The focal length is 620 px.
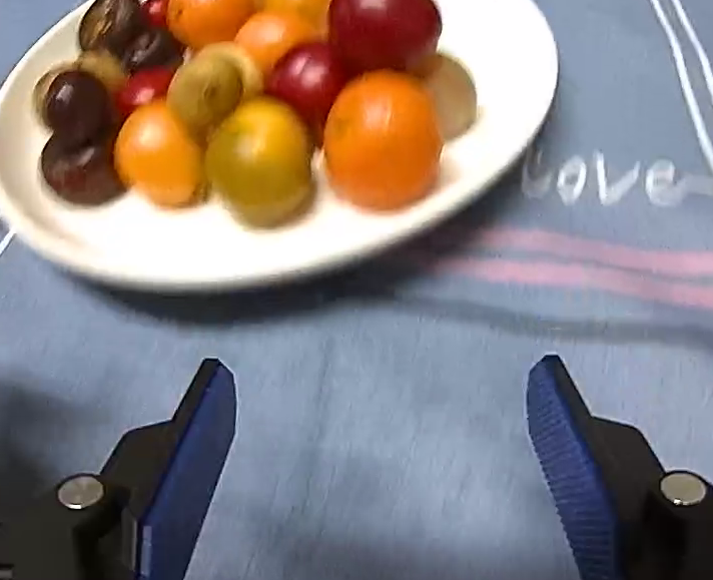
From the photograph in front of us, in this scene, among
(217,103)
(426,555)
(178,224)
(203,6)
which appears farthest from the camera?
(203,6)

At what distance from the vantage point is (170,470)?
3.46 inches

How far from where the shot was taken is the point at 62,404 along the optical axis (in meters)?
0.19

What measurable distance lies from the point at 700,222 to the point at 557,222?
0.184 feet

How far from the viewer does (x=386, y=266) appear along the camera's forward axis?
0.698 ft

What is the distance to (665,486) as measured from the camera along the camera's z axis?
0.252 feet

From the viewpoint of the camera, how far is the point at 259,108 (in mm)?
207

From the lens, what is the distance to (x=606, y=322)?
18.7 centimetres

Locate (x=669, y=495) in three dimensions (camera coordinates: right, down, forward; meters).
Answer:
(0.043, 0.030, 0.075)

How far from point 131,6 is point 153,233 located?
131mm

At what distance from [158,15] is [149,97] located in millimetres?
77

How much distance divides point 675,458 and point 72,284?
21.7 cm

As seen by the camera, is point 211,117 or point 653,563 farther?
point 211,117

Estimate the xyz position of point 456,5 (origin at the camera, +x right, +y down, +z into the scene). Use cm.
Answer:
(5.0, -14.2, 28.3)

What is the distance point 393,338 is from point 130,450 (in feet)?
0.38

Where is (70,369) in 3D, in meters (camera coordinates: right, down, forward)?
(-0.100, 0.030, 0.200)

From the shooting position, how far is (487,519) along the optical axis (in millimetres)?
158

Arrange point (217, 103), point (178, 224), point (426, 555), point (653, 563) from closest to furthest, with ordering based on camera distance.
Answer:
point (653, 563), point (426, 555), point (217, 103), point (178, 224)

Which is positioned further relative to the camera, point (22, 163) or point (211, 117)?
point (22, 163)

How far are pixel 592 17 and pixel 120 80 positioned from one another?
24.1 cm

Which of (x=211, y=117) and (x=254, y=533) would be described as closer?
(x=254, y=533)

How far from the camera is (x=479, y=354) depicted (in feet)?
0.62

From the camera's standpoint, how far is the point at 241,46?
0.24 m
